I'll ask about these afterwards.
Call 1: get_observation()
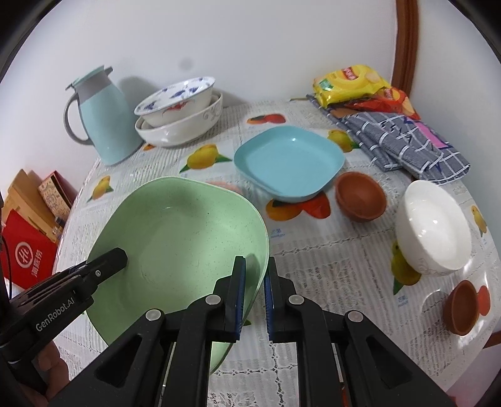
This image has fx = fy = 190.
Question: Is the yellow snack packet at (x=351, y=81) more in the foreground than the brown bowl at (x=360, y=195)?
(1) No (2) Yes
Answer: (1)

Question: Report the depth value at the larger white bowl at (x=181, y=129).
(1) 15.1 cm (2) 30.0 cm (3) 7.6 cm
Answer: (2)

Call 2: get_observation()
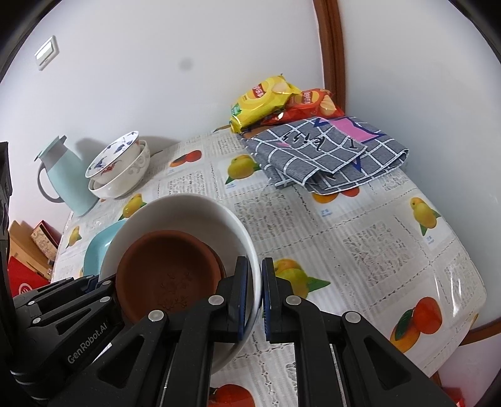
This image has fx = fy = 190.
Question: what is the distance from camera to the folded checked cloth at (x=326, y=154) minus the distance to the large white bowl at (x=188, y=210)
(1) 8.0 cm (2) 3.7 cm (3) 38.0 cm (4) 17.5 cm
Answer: (4)

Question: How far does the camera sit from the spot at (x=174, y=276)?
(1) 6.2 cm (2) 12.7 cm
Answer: (2)

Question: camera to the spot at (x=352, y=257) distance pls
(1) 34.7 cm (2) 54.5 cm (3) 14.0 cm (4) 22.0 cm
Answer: (4)

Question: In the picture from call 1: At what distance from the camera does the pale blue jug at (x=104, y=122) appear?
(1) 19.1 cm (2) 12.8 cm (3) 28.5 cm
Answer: (3)

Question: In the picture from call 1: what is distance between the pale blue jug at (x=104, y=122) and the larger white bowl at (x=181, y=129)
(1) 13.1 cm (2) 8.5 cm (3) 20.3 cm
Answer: (3)

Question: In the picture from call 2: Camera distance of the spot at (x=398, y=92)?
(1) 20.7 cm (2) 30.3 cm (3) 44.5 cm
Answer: (2)

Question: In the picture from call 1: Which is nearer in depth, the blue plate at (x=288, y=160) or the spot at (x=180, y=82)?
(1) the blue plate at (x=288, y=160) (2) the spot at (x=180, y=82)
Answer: (1)

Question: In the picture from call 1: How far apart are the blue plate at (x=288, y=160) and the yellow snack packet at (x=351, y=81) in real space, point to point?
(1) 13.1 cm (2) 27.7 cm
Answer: (2)

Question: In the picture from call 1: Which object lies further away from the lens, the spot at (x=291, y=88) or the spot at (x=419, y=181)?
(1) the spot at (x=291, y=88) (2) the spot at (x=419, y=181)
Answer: (1)

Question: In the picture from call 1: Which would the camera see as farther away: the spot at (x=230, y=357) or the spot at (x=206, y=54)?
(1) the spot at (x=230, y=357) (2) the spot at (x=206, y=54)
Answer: (2)

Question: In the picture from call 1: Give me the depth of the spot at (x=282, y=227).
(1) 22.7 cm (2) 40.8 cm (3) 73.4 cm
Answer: (1)

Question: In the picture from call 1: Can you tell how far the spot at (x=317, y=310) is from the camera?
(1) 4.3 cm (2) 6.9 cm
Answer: (2)

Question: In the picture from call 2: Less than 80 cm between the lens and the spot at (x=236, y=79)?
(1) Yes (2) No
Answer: (1)

